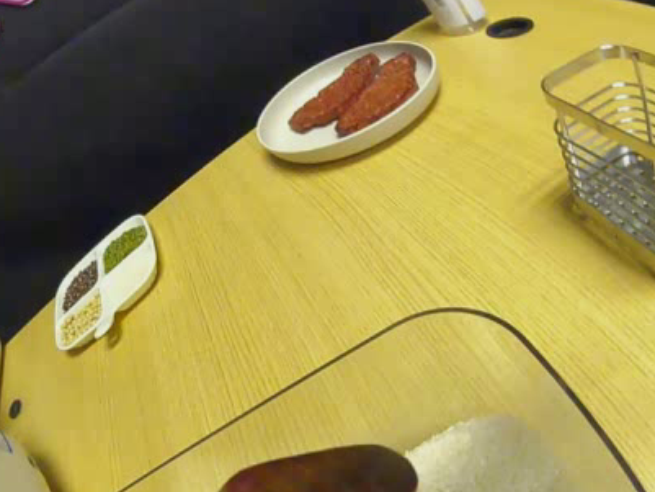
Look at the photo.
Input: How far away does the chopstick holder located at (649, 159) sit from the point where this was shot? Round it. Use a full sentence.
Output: The chopstick holder located at (649, 159) has a depth from the camera of 20 cm.
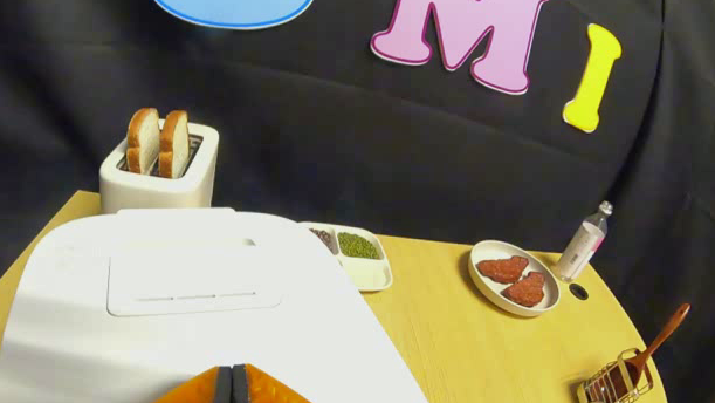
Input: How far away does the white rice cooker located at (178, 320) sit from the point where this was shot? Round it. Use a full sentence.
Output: The white rice cooker located at (178, 320) has a depth from the camera of 19 cm.
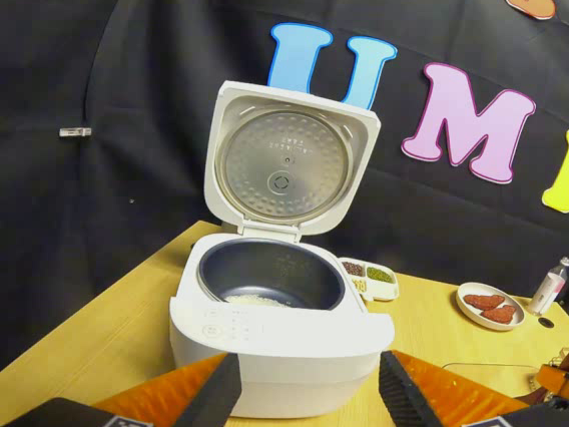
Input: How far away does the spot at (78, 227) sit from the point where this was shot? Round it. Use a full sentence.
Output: The spot at (78, 227) has a depth from the camera of 86 cm.
